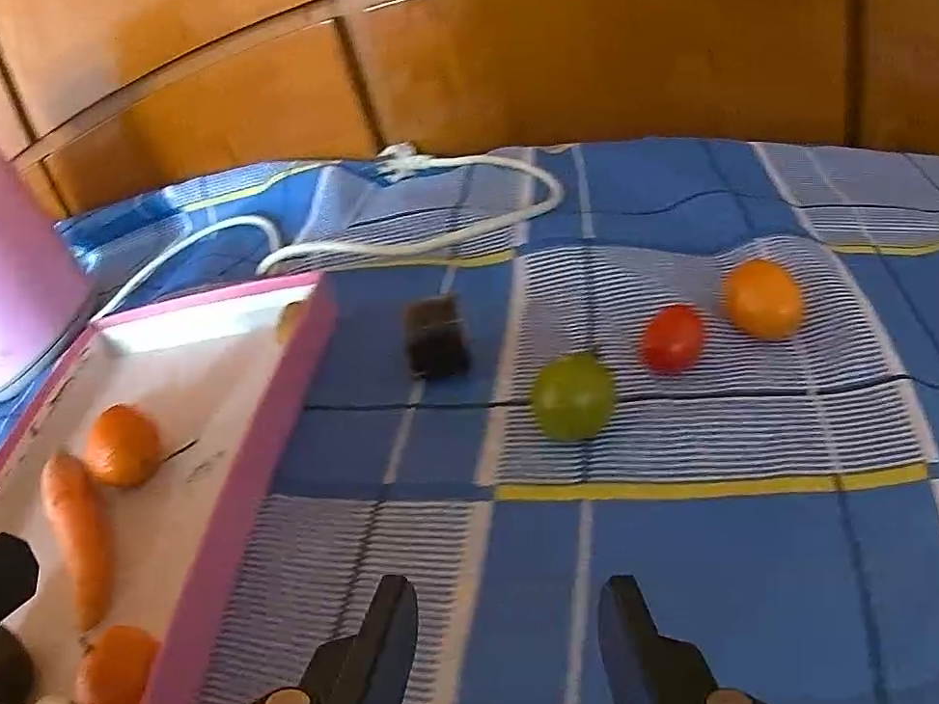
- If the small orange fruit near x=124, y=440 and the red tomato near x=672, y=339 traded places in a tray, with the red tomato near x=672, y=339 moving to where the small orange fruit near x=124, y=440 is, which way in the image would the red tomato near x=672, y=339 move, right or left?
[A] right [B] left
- [B]
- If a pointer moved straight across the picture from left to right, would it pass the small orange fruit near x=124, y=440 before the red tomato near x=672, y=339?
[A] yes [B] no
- [A]
